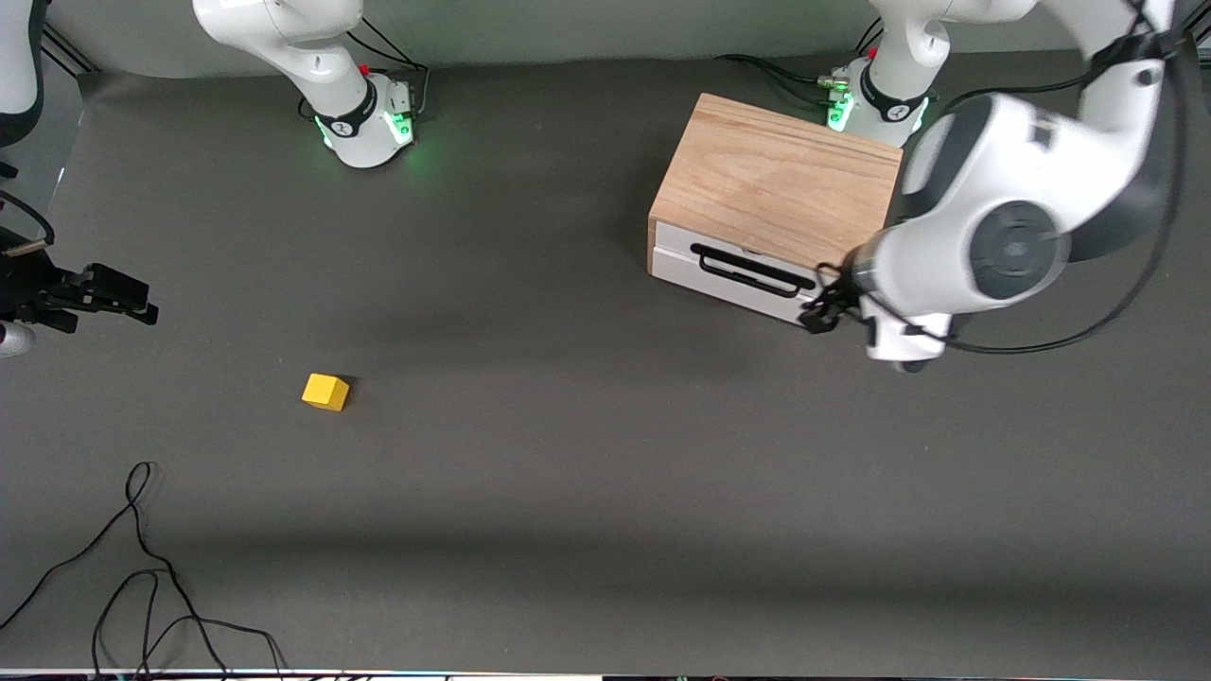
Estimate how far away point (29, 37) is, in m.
0.466
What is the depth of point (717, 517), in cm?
100.1
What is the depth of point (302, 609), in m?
0.973
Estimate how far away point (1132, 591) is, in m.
0.935
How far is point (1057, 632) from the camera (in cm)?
91.8
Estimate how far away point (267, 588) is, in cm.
98.5
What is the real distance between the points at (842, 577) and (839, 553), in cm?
3.5
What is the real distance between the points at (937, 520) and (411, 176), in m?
1.146
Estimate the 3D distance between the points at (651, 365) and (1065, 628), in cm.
73.7
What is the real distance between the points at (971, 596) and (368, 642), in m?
0.927
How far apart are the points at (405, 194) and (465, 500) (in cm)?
62.5
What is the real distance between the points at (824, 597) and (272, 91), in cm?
147.6
